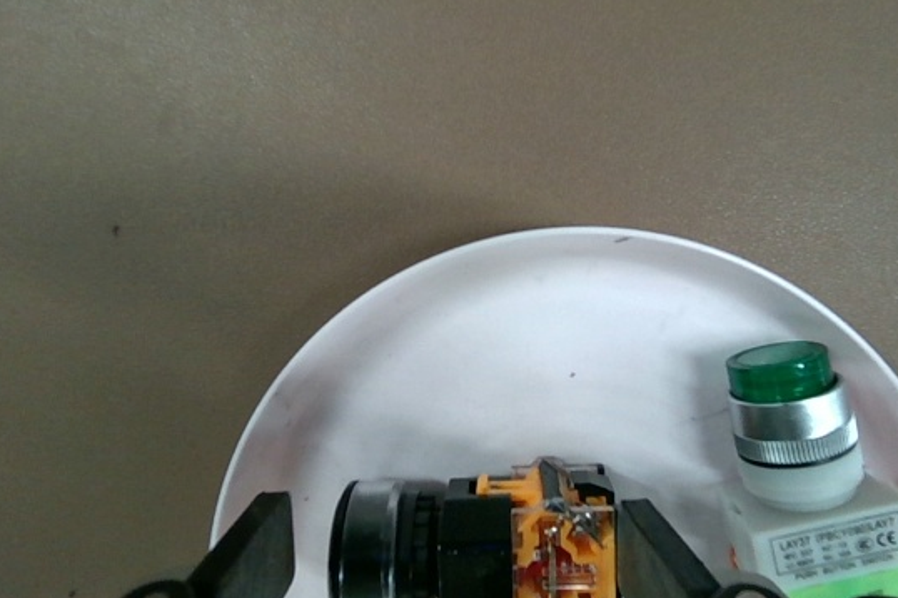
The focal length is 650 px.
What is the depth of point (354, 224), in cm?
17.3
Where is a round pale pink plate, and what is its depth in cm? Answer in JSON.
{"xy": [511, 343], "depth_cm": 17.1}
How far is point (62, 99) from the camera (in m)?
0.174
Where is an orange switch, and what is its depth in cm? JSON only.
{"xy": [498, 562], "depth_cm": 13.8}
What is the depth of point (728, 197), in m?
0.169
